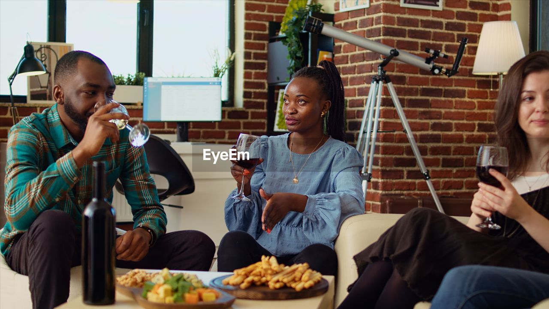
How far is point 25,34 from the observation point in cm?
446

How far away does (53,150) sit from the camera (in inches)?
71.8

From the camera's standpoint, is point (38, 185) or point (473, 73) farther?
point (473, 73)

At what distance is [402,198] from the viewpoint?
12.4ft

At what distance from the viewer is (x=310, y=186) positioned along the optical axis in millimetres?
2016

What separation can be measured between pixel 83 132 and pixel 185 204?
1865 mm

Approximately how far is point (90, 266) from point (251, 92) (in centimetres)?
386

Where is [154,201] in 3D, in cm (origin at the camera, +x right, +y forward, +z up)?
(-40, 198, -16)

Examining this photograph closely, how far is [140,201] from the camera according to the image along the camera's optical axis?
77.4 inches

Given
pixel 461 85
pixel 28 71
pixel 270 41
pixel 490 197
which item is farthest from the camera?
pixel 270 41

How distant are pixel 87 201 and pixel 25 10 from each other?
3.15m

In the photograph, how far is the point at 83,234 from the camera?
117 cm

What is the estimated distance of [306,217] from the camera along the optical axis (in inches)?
75.7

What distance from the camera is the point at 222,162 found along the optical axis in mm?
3865

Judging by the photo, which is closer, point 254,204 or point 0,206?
point 254,204

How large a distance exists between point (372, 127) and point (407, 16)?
76 centimetres

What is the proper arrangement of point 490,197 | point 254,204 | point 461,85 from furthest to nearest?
point 461,85, point 254,204, point 490,197

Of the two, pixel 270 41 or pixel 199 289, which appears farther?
pixel 270 41

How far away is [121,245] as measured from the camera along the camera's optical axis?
5.52 ft

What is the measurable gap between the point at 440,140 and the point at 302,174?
91.4 inches

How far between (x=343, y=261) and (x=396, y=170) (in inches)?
89.9

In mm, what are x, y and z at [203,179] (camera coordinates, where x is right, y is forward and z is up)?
(-445, 3744, -154)

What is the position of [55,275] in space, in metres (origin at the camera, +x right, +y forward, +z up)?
(-0.56, 1.53, -0.31)
